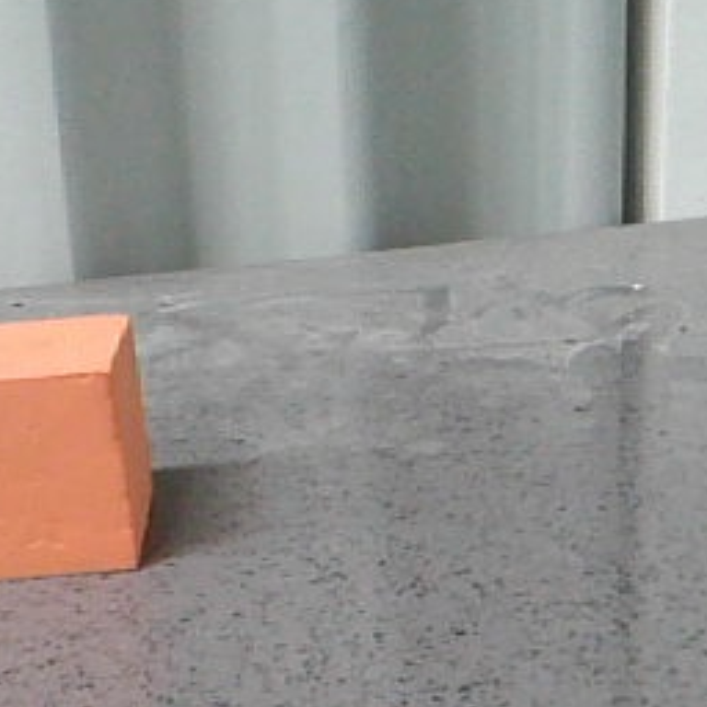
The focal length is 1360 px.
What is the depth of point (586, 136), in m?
0.706
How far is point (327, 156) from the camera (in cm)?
71.0
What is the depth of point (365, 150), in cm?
71.0
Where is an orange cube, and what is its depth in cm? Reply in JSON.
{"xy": [23, 412], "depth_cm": 37.5}
